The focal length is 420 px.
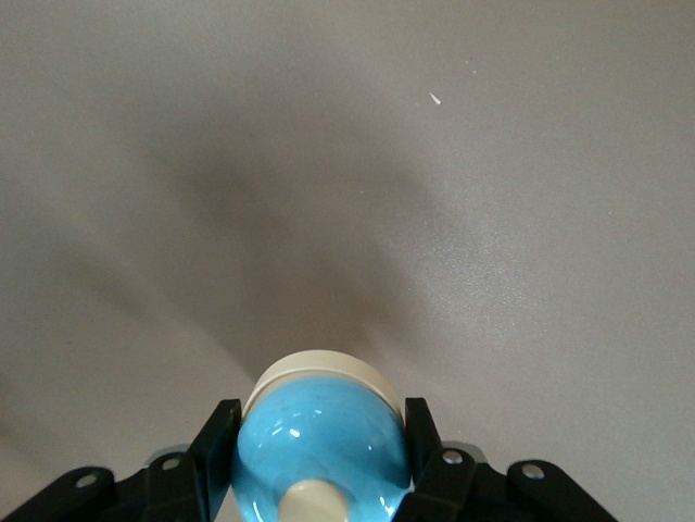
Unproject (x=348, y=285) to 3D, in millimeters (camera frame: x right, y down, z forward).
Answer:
(-1, 11, 205)

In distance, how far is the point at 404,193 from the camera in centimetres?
19.8

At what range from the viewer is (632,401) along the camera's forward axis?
0.209m

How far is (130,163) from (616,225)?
232mm

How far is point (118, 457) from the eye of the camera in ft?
0.739

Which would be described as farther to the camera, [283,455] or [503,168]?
[503,168]

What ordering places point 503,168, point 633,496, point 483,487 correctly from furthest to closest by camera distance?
point 633,496 > point 503,168 > point 483,487

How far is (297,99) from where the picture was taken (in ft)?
0.633

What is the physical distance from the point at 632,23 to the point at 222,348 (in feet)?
0.794

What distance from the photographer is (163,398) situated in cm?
21.9

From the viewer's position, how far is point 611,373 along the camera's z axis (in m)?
0.207

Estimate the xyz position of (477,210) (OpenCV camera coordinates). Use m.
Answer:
(0.060, -0.025, 0.198)

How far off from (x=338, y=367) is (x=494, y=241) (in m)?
0.102

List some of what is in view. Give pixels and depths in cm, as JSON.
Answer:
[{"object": "blue bell", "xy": [321, 442], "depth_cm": 12.2}]

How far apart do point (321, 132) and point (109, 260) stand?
12.3 cm

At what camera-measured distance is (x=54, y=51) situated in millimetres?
193

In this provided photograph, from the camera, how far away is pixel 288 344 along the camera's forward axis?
0.693 ft

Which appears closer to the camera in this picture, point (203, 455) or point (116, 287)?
point (203, 455)
